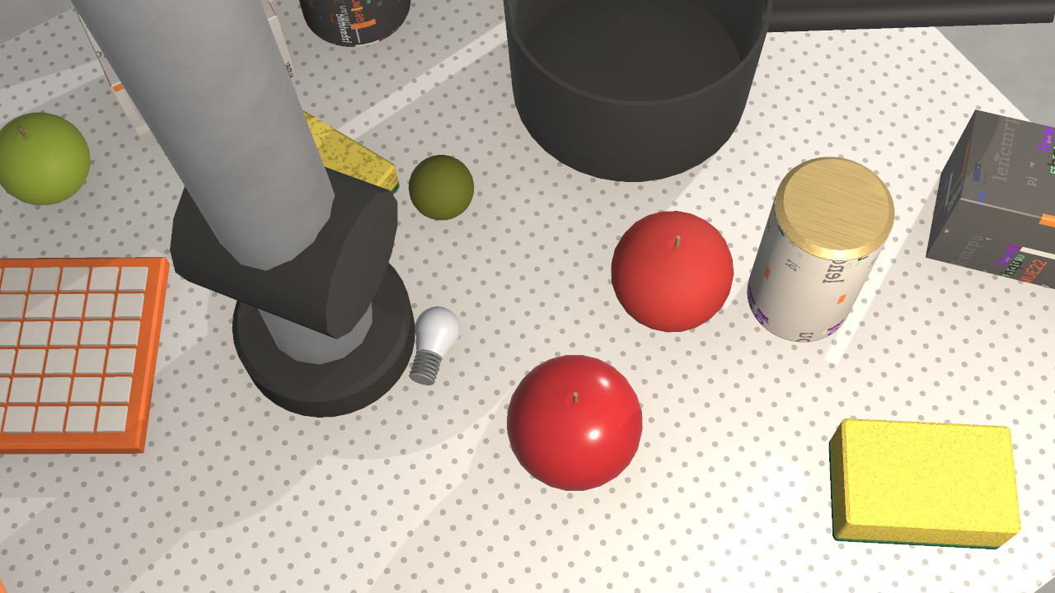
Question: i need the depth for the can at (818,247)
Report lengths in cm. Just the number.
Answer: 68.3

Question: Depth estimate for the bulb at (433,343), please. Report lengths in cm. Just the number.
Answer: 76.9

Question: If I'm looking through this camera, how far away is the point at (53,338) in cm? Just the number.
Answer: 78.4

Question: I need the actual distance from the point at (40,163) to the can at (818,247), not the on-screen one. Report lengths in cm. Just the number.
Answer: 48.7

